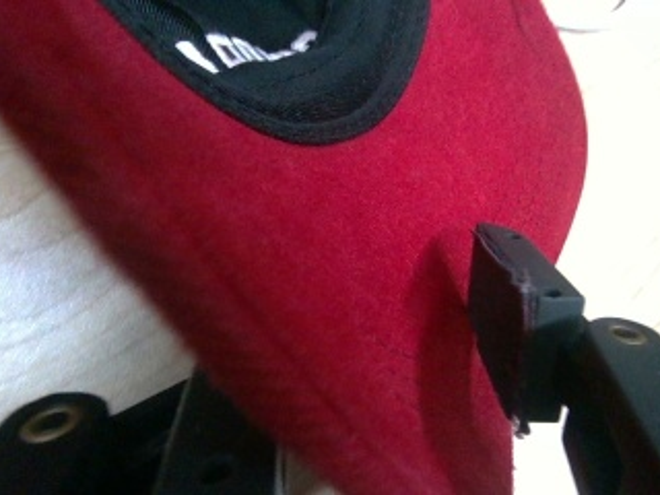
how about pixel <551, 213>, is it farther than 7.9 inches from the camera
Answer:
No.
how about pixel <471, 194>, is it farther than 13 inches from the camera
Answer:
No.
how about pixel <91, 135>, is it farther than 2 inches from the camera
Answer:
Yes.
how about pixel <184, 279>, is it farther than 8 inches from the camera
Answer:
No.
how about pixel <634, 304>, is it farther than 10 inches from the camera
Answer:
No.
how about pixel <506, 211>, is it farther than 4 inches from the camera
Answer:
Yes.
